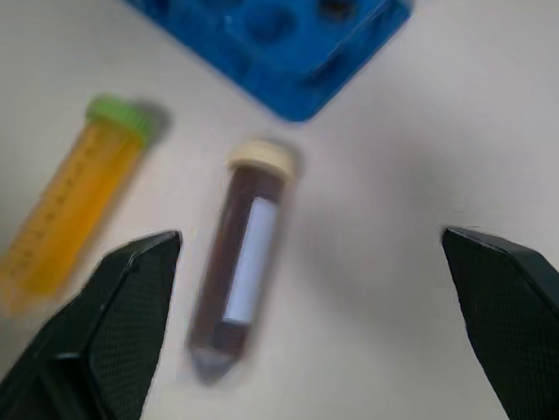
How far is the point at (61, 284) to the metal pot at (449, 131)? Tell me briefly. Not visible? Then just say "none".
none
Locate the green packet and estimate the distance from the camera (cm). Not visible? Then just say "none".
none
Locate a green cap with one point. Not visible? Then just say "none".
(119, 113)
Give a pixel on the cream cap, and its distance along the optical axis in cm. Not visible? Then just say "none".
(262, 157), 18.6 centimetres
